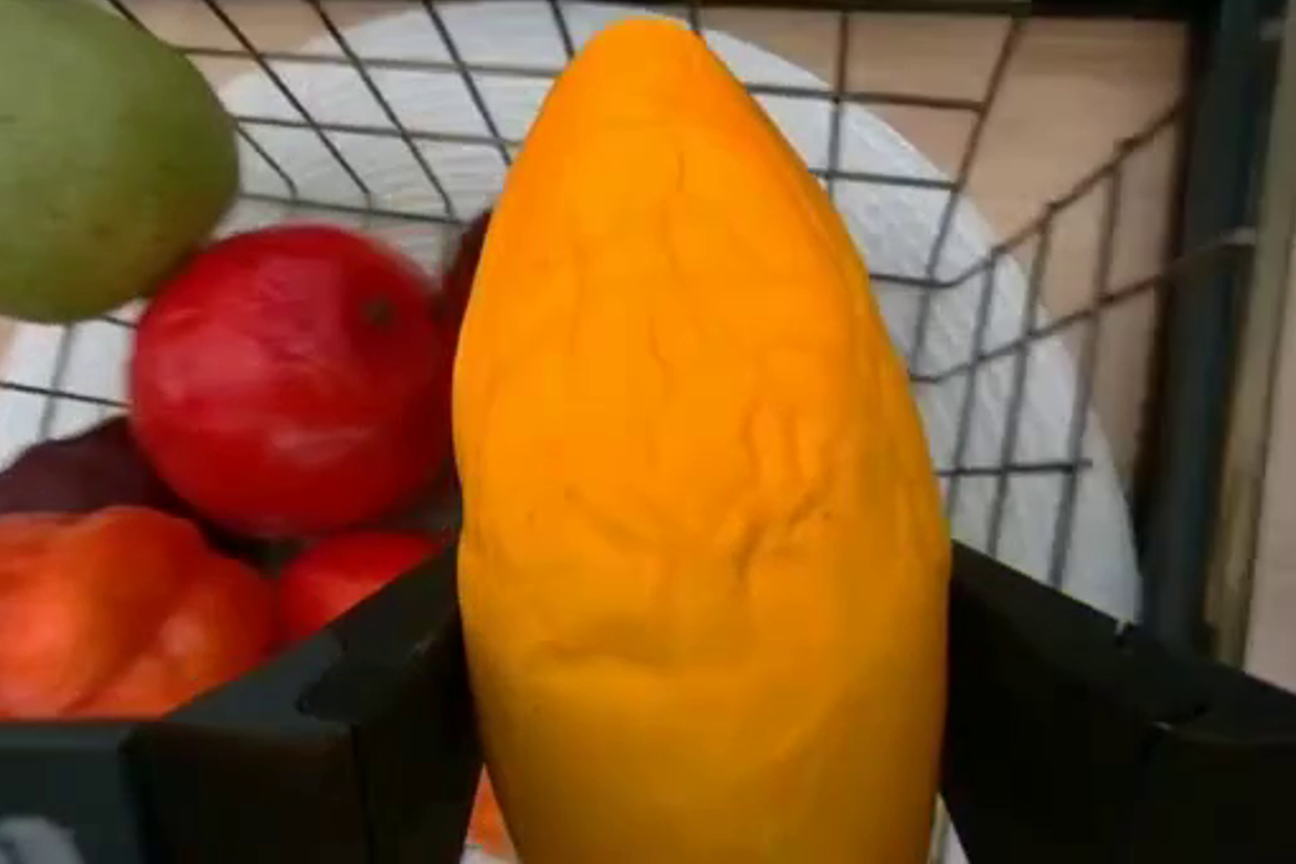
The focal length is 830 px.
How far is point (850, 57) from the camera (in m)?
0.229
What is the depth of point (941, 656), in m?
0.079
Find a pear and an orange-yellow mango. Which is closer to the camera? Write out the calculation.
Pear: at (6, 125), depth ≈ 15.3 cm
Orange-yellow mango: at (682, 458), depth ≈ 7.0 cm
Comparison: 7.0 < 15.3
Closer: orange-yellow mango
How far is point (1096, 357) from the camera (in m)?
0.200
